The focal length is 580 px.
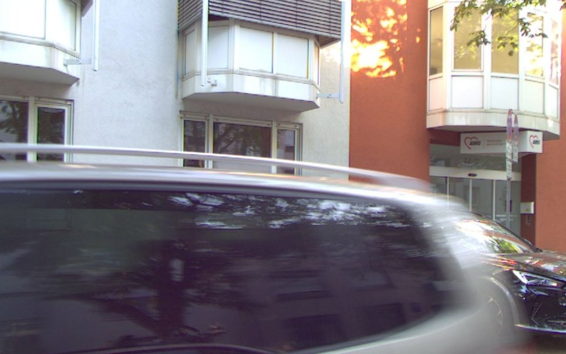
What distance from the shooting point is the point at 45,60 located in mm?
8558

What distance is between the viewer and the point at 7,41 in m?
8.28

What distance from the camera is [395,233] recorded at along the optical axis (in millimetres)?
2020

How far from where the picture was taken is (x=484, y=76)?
14.0 m

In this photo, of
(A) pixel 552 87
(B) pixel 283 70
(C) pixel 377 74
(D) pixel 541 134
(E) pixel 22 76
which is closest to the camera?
(E) pixel 22 76

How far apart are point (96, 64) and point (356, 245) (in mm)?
8957

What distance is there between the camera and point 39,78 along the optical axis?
378 inches

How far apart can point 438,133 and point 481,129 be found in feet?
3.66

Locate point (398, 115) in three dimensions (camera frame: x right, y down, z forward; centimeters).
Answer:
(279, -142, 1413)

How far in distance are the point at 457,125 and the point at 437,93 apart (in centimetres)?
120

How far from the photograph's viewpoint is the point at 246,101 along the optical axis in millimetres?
11620

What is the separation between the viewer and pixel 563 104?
17.6 m

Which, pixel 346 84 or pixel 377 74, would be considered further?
pixel 377 74

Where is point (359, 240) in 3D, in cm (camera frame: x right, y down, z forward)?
(32, 26, 247)

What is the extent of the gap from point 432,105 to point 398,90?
91 centimetres

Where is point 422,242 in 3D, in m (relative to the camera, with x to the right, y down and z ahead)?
(0.50, 0.23, 2.07)

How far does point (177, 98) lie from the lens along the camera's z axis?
10888 mm

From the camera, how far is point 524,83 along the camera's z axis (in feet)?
47.3

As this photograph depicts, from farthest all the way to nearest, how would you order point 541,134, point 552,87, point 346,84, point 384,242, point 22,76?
1. point 541,134
2. point 552,87
3. point 346,84
4. point 22,76
5. point 384,242

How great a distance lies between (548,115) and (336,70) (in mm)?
6953

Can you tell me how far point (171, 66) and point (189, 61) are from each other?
0.44 metres

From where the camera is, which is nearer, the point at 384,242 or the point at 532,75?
the point at 384,242

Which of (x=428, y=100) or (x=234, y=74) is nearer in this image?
(x=234, y=74)
